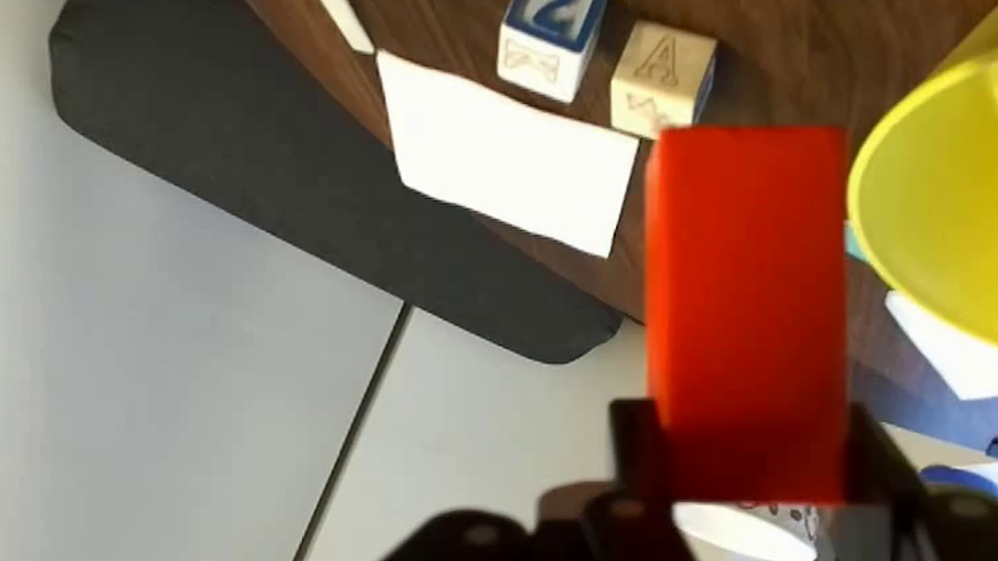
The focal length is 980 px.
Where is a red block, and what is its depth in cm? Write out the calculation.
Pixel: (746, 182)
Opposite edges: (745, 128), (747, 499)
Size in the image = √((747 − 745)² + (499 − 128)²) = 371 px
Physical size ≈ 5.9 cm
Distance from the camera = focal length × physical size ÷ size in the image = 980 × 5.9 ÷ 371 = 15.6 cm
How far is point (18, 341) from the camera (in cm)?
150.9
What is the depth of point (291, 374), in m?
1.668
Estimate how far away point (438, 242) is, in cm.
148.5
